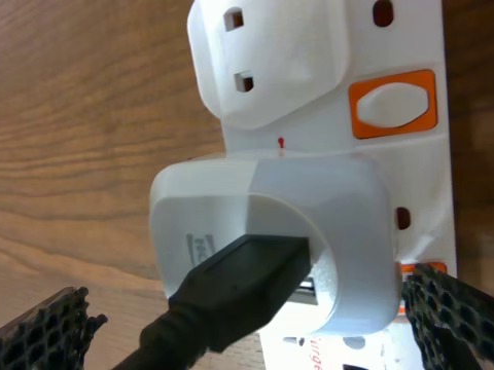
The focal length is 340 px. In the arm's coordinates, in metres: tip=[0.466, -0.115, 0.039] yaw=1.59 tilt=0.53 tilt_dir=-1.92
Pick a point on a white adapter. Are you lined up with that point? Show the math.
White adapter: at (322, 86)
Where the gripper would land: (296, 238)
Gap right in the picture ≈ 0.015 m
Gap up in the picture ≈ 0.061 m
Picture right, in the arm's axes = (cos(yaw), sin(yaw)) = (cos(1.59), sin(1.59)) = (-0.019, 1.000)
Picture up, in the arm's axes = (-sin(yaw), cos(yaw)) = (-1.000, -0.019)
Move = gap right × picture right + gap up × picture up = 0.015 × (-0.019, 1.000) + 0.061 × (-1.000, -0.019) = (-0.061, 0.014) m
Target = tip + move = (0.466, -0.115) + (-0.061, 0.014) = (0.405, -0.101) m
Distance to move = √((-0.061)² + 0.014²) = 0.063 m
Lined up (within 0.02 m)? 0.063 ≥ 0.02, so no
